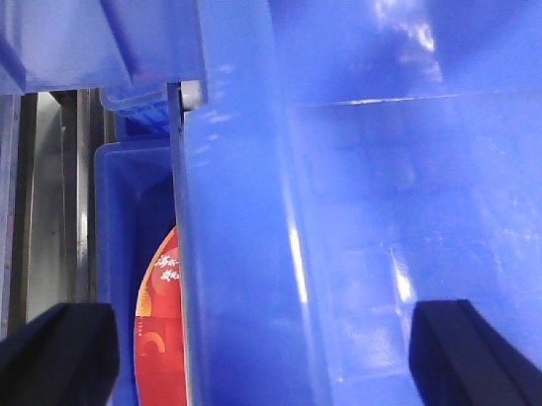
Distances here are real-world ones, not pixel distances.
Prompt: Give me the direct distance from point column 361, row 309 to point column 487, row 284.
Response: 7.3 cm

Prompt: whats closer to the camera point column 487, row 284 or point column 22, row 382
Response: point column 22, row 382

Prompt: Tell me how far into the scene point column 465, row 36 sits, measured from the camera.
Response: 25.3 cm

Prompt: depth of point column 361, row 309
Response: 26.0 cm

